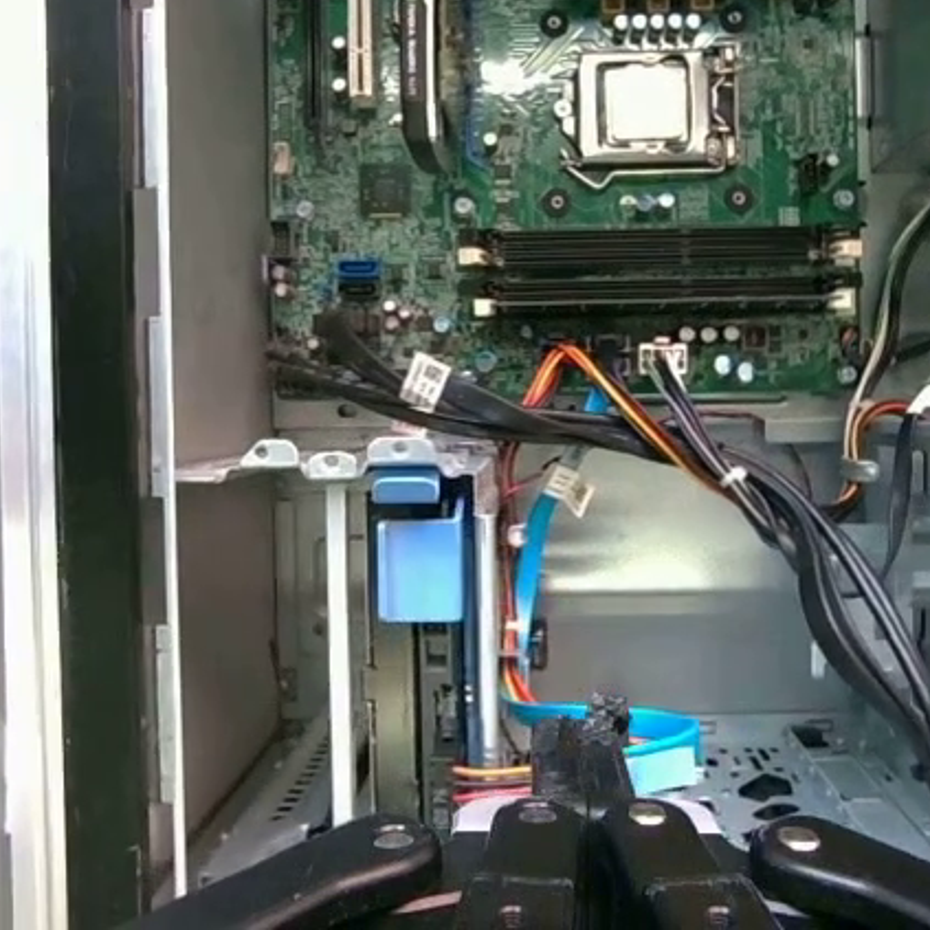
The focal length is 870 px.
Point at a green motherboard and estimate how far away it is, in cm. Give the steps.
Pixel: (563, 93)
Edge pixels: (271, 136), (854, 136)
Apparent size = 854 - 271 = 583 px
Physical size ≈ 24.2 cm
Depth = focal length * physical size / apparent size = 870 * 24.2 / 583 = 36.1 cm
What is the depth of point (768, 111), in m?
0.359
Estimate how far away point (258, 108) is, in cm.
35.9
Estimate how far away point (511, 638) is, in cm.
30.1
